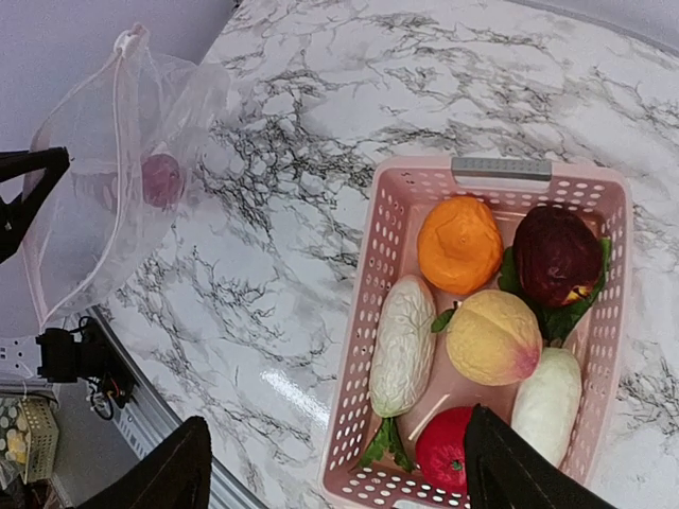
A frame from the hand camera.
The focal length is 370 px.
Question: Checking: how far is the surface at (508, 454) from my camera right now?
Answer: ~2.6 inches

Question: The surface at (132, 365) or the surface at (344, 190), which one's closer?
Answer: the surface at (344, 190)

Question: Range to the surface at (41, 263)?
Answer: ~8.7 inches

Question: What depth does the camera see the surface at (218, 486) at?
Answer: ~15.9 inches

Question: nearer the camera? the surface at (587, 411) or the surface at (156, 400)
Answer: the surface at (587, 411)

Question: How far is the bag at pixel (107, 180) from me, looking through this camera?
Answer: ~9.4 inches

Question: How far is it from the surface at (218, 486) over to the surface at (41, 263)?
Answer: ~14.2 inches

